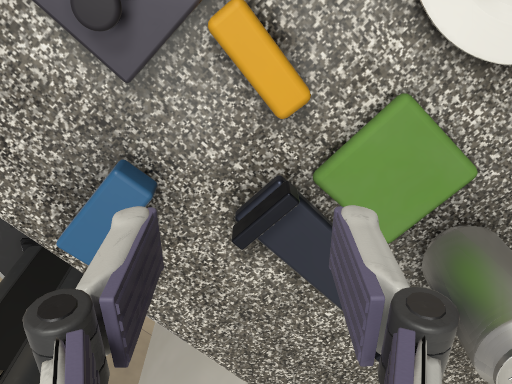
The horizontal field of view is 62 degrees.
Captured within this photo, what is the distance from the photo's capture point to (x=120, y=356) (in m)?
0.110

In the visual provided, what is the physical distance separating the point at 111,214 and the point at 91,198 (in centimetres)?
1.8

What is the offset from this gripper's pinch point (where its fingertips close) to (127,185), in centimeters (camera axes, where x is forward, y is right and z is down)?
(16.6, -8.7, -2.5)

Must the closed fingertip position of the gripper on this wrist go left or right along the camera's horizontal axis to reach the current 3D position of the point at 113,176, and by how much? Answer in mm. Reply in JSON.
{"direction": "left", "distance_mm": 96}

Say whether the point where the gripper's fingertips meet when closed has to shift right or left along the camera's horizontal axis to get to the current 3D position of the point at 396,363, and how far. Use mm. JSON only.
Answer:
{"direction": "right", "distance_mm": 31}

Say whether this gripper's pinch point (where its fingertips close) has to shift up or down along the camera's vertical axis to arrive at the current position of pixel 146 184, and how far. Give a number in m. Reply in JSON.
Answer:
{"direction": "up", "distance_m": 0.026}

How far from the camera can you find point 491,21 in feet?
0.871

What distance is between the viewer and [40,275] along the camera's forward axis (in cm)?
102.3

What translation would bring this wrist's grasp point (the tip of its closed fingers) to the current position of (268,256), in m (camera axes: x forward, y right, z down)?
(0.226, 0.014, 0.034)

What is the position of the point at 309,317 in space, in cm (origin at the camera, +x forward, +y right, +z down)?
(39.3, 4.9, 11.5)

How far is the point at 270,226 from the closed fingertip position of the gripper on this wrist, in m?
0.170

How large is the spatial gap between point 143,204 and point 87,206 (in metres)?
0.041

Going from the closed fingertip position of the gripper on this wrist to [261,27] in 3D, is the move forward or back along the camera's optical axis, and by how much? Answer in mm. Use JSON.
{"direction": "forward", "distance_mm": 126}

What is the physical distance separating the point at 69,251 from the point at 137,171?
8.3 centimetres

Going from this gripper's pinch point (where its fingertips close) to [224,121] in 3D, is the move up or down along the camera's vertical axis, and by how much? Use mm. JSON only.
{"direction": "up", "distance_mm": 71}

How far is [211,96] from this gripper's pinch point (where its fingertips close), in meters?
0.186

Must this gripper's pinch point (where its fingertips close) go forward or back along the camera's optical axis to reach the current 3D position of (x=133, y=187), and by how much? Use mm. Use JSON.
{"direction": "forward", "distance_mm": 167}

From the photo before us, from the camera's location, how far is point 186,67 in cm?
28.7

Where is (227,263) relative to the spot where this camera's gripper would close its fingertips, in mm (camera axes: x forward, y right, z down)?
(229, -21, 40)

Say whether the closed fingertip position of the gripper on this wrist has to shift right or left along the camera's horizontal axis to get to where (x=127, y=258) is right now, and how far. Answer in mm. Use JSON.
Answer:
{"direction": "left", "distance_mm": 31}
